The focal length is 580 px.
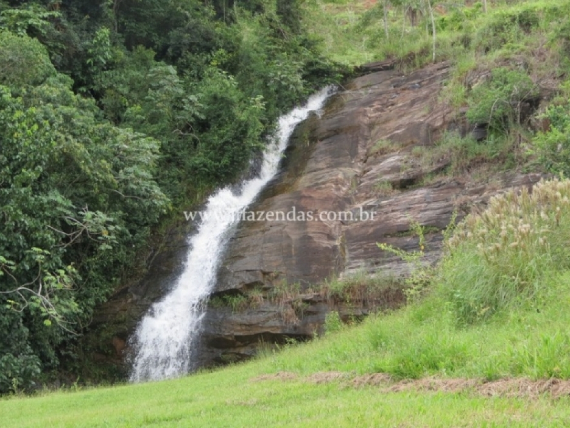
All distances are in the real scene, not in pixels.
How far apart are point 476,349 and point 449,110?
55.8ft

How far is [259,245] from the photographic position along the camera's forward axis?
1787 centimetres

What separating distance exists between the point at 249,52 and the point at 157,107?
6.79 m

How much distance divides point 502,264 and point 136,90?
1871cm

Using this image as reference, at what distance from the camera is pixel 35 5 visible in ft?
72.7

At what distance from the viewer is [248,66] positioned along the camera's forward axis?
2734 cm

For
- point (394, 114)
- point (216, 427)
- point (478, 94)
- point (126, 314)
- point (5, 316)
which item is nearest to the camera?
point (216, 427)

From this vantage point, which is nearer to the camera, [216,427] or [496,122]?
[216,427]

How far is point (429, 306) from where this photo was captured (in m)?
9.84

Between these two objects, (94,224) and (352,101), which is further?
(352,101)

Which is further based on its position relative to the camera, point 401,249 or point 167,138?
point 167,138

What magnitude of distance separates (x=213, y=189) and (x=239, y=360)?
8.67 m

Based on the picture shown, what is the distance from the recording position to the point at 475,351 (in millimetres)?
6356

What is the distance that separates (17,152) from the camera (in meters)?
15.0

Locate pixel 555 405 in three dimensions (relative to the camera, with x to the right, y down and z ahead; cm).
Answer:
(219, 155, 471)

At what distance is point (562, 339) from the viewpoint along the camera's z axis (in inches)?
227

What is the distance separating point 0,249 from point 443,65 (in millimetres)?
21871

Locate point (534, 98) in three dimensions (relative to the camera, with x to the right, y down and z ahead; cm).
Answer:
(823, -380, 1916)

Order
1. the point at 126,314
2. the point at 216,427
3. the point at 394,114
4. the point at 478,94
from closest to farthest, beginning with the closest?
the point at 216,427
the point at 126,314
the point at 478,94
the point at 394,114

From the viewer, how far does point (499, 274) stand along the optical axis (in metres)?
8.66

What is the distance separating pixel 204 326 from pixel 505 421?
12687 mm

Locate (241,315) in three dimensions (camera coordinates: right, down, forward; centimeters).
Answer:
(-120, 280, 1600)

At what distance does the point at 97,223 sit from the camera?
1637cm
